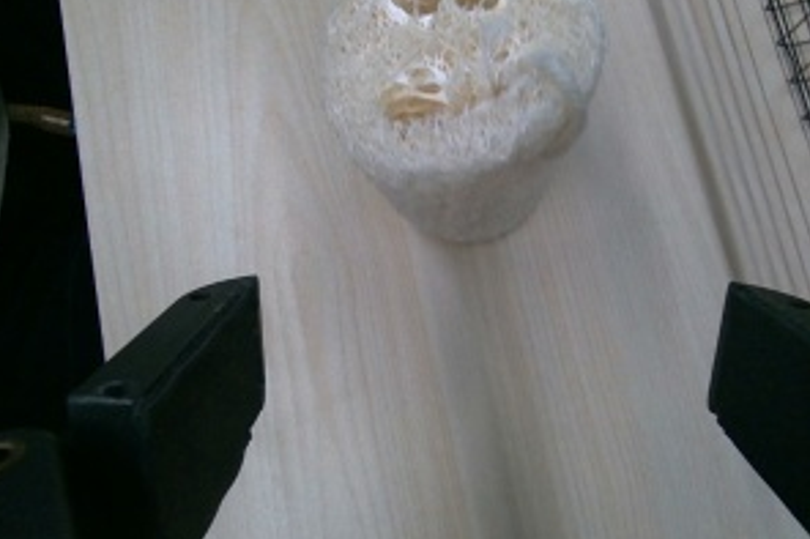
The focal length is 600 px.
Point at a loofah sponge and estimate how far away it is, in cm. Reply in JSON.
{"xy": [463, 53], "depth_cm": 11.8}
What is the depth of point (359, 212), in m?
0.200
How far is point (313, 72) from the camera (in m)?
0.209
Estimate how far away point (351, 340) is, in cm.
19.4
